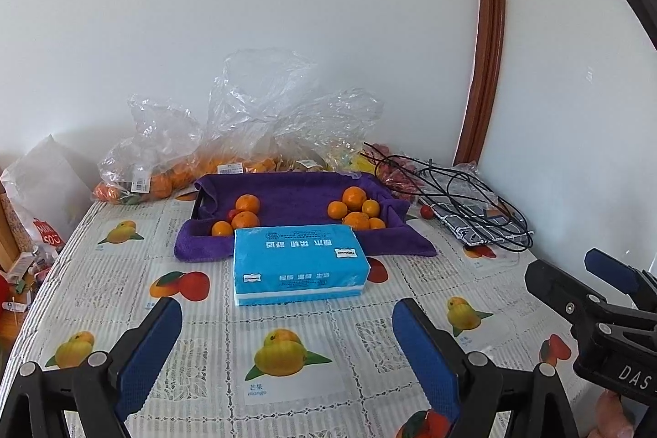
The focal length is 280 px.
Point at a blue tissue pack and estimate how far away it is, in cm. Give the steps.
Pixel: (280, 263)
Edges: (233, 267), (366, 259)
Size in the image = √((366 − 233)² + (267 − 259)²) = 133 px
Actual size ≈ 15.1 cm
Distance = focal length × actual size ÷ size in the image = 280 × 15.1 ÷ 133 = 31.8 cm
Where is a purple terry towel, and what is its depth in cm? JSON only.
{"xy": [293, 197], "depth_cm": 53.3}
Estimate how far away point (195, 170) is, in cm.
54.8
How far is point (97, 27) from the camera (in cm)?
40.8
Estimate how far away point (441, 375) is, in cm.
6.7
